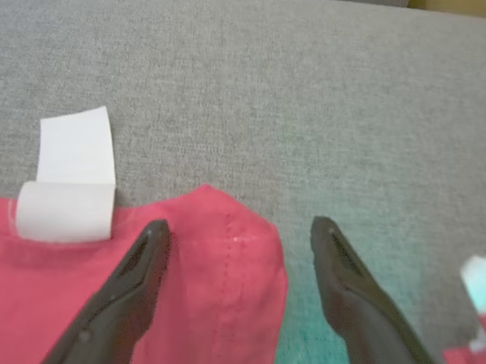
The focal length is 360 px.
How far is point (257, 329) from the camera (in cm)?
9.9
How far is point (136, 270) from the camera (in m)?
0.09
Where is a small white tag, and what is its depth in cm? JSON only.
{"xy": [64, 212], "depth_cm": 10.7}
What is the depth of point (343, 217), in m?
0.12
